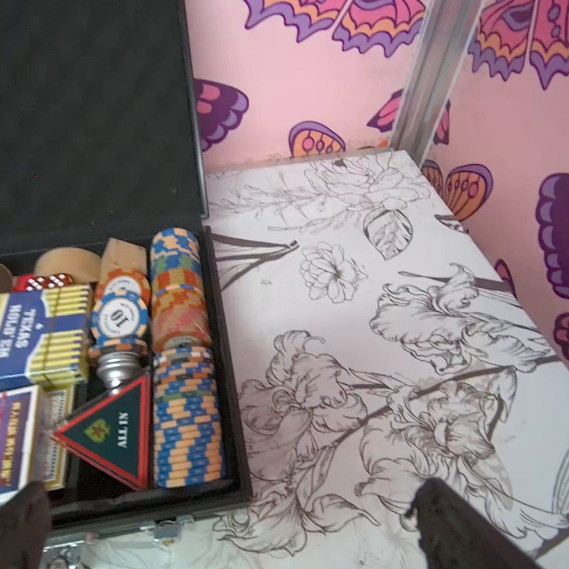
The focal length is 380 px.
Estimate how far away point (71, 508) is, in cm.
19.2
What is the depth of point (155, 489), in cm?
19.6
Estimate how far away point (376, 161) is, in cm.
42.3
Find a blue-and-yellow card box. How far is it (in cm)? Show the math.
Position in the image: (18, 341)
Edge pixels: (6, 293), (15, 388)
Apparent span = sqrt((15 - 6)**2 + (388 - 293)**2) = 95 px
Actual span ~ 6.7 cm
Depth = focal length * actual span / apparent span = 380 * 6.7 / 95 = 26.8 cm
